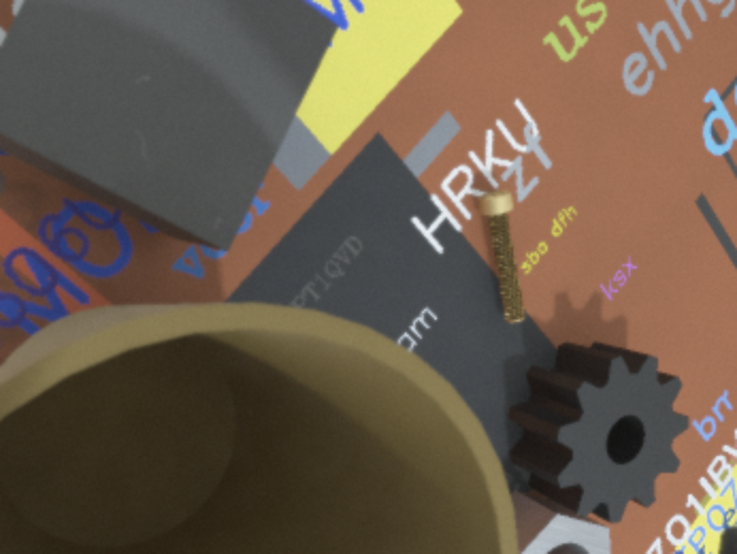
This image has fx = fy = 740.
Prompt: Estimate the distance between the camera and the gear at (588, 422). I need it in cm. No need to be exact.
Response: Approximately 21 centimeters.

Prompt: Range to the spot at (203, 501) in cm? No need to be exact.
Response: Approximately 18 centimeters.

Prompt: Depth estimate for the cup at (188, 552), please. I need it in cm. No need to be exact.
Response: Approximately 17 centimeters.

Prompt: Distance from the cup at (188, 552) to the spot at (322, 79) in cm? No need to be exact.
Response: Approximately 12 centimeters.

